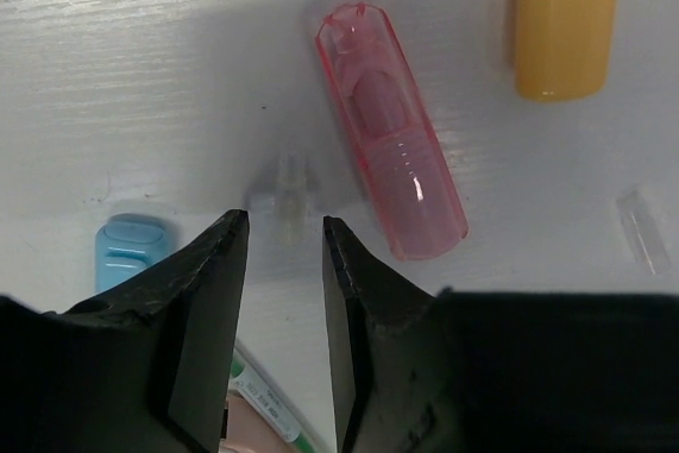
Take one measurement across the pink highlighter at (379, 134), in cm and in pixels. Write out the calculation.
Real size ≈ 2.3 cm
Endpoints: (352, 145), (427, 116)
Size in the image = √((427 - 352)² + (145 - 116)²) = 80 px
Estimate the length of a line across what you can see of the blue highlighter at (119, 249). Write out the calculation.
Real size ≈ 2.4 cm
Endpoints: (95, 263), (163, 225)
Size in the image = √((163 - 95)² + (263 - 225)²) = 78 px
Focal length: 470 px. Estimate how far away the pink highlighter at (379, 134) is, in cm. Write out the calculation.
Distance = focal length · real size / size in the image = 470 · 2.3 / 80 = 13.5 cm
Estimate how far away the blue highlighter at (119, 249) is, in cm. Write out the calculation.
Distance = focal length · real size / size in the image = 470 · 2.4 / 78 = 14.5 cm
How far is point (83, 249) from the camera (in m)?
0.160
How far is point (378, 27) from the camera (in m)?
0.123
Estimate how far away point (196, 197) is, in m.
0.153
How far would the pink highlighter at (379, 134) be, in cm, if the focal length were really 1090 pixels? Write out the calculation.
Distance = focal length · real size / size in the image = 1090 · 2.3 / 80 = 31.3 cm
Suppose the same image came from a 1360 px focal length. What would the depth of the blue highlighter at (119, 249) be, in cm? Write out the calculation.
Distance = focal length · real size / size in the image = 1360 · 2.4 / 78 = 41.8 cm
